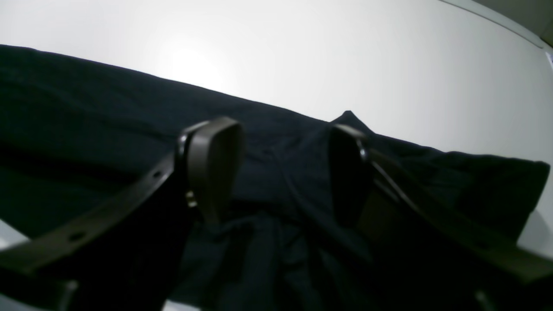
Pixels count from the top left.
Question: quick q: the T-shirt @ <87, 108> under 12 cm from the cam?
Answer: No

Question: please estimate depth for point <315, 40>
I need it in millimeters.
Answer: Roughly 329 mm from the viewpoint.

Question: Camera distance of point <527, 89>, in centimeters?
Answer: 32.5 cm, roughly.

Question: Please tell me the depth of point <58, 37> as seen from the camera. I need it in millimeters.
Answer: Approximately 290 mm.

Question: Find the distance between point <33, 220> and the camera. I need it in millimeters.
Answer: Its depth is about 169 mm.

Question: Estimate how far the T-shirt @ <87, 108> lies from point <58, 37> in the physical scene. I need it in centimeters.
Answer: Approximately 14.1 cm.

